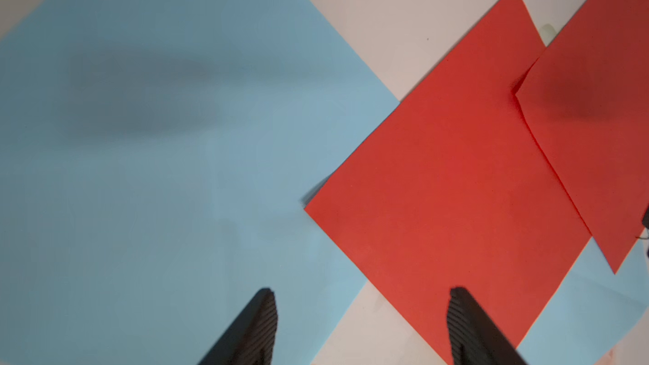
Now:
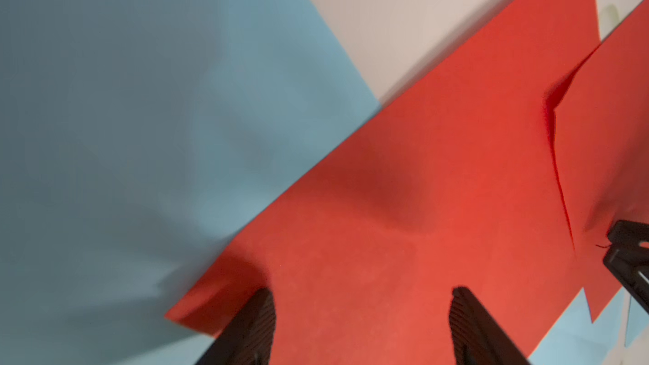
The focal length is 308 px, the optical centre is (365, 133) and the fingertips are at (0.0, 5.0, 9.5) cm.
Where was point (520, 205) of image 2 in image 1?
[511, 163]
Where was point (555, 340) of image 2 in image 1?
[575, 283]
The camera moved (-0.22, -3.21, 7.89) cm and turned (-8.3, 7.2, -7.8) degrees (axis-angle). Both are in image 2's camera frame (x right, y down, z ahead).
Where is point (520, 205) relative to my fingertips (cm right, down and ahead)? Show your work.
Match in image 1: (511, 163)
Lens distortion: small
Corrected for the turn = (511, 163) rotated by (8.3, -7.2, 7.8) degrees = (463, 134)
Disparity in y = 134 − 205 = -71 px
Pixels from centre = 134 − 133 = 1 px
Depth = (focal length × move down − pixels from centre × move ahead) / disparity = (308 × (-3.21) − 1 × 7.89) / (-71) = (-988.68 − 7.89) / (-71) = -996.57 / (-71) = 14.0 cm
Right of the camera ≈ 7.1 cm
Down from the camera ≈ 3.1 cm
From the fingertips = (right, down, depth) − fingertips = (7.1, 3.1, 14.0) − (0.0, 5.0, 9.5) = (7.1, -1.9, 4.5) cm
Between the fingers? no
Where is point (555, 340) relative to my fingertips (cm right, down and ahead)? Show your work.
Match in image 1: (575, 283)
Lens distortion: small
Corrected for the turn = (575, 283) rotated by (8.3, -7.2, 7.8) degrees = (496, 244)
Disparity in y = 244 − 340 = -96 px
Pixels from centre = 244 − 133 = 111 px
Depth = (focal length × move down − pixels from centre × move ahead) / disparity = (308 × (-3.21) − 111 × 7.89) / (-96) = (-988.68 − 875.79) / (-96) = -1864.47 / (-96) = 19.4 cm
Right of the camera ≈ 12.0 cm
Down from the camera ≈ 12.3 cm
From the fingertips = (right, down, depth) − fingertips = (12.0, 12.3, 19.4) − (0.0, 5.0, 9.5) = (12.0, 7.3, 9.9) cm
Between the fingers? no
